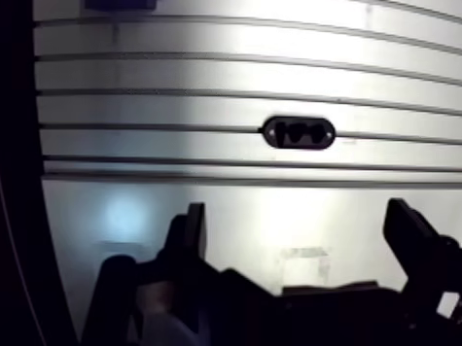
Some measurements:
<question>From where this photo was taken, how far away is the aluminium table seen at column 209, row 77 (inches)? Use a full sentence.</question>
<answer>The aluminium table seen at column 209, row 77 lies at roughly 19.2in from the camera.</answer>
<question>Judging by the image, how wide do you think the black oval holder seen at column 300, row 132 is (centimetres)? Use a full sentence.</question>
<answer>The width of the black oval holder seen at column 300, row 132 is 4.5cm.</answer>
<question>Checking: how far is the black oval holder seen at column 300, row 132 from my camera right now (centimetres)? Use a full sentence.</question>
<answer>Measured from the camera, the black oval holder seen at column 300, row 132 is 50.2cm away.</answer>
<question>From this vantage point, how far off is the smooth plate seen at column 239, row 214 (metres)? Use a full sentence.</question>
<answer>From the viewpoint of this photo, the smooth plate seen at column 239, row 214 is 0.556m away.</answer>
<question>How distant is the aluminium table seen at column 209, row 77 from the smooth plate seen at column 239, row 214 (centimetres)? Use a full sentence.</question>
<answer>The vector from the smooth plate seen at column 239, row 214 to the aluminium table seen at column 209, row 77 has a length of 20.6cm.</answer>
